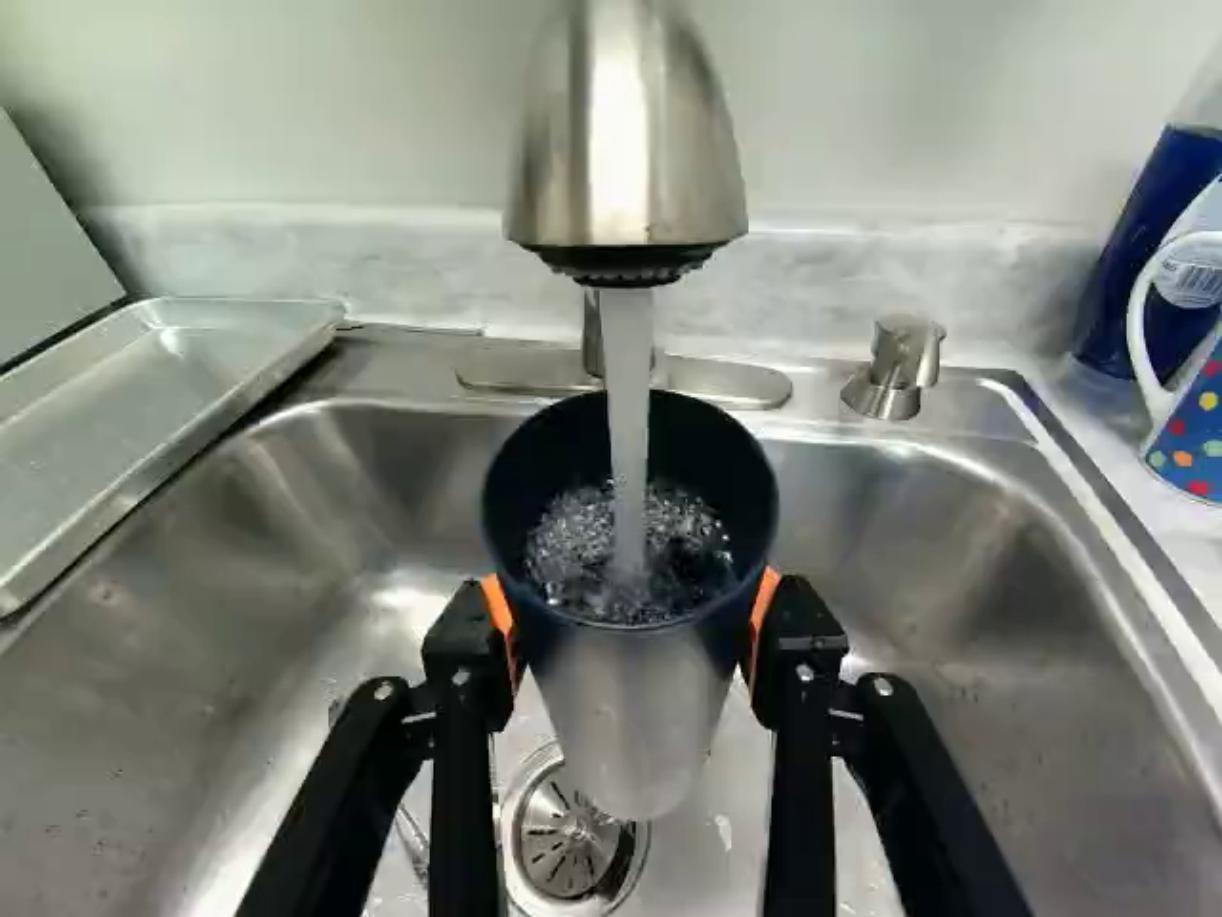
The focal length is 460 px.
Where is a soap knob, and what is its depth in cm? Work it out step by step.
Position in the image: (894, 365)
Edges: (871, 355), (932, 386)
Apparent size = sqrt((932 - 871)^2 + (386 - 355)^2) = 68 px
Real size ≈ 4.5 cm
Distance = focal length * real size / apparent size = 460 * 4.5 / 68 = 30.4 cm
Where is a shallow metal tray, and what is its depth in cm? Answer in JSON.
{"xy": [163, 392], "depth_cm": 35.8}
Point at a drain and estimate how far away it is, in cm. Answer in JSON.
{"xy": [568, 841], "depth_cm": 32.9}
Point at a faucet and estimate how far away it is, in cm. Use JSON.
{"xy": [631, 144], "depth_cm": 8.1}
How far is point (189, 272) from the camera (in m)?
0.431
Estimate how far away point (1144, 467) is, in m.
0.282
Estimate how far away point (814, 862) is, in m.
0.082
